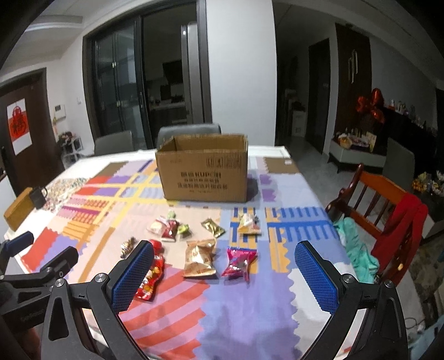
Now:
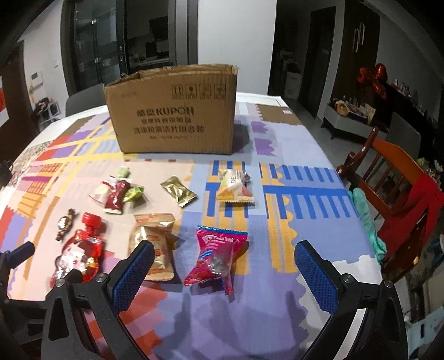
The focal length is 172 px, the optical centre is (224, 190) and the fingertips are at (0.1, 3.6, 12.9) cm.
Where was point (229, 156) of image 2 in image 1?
[244, 203]
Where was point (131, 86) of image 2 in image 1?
[178, 156]
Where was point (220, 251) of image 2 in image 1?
[241, 258]
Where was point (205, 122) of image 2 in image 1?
[228, 182]
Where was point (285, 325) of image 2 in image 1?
[281, 303]
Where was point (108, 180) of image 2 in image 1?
[159, 219]
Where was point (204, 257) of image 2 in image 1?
[232, 261]
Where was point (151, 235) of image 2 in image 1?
[201, 251]
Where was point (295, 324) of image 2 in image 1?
[287, 303]
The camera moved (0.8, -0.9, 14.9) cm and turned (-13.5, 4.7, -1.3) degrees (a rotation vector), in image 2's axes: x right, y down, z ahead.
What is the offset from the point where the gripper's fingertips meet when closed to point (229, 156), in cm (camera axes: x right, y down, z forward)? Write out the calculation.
In image 1: (244, 203)
Lens distortion: small
Corrected for the turn = (244, 203) rotated by (13.5, -4.7, 1.3) degrees = (230, 163)
Disparity in y = 163 − 156 = 7 px, too small to triangulate
Estimated depth ≈ 31.2 cm
Right of the camera ≈ 0.9 cm
Down from the camera ≈ -6.4 cm
From the fingertips = (right, down, depth) − fingertips = (0.9, -6.4, 31.2) − (0.1, 3.6, 12.9) = (0.8, -10.0, 18.3) cm
Between the fingers? no
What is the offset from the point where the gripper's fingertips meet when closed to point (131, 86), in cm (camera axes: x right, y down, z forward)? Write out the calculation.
In image 1: (178, 156)
Lens distortion: too large to triangulate
Estimated depth ≈ 20.1 cm
Right of the camera ≈ -14.4 cm
Down from the camera ≈ -16.2 cm
From the fingertips = (right, down, depth) − fingertips = (-14.4, -16.2, 20.1) − (0.1, 3.6, 12.9) = (-14.5, -19.8, 7.2) cm
Between the fingers? no
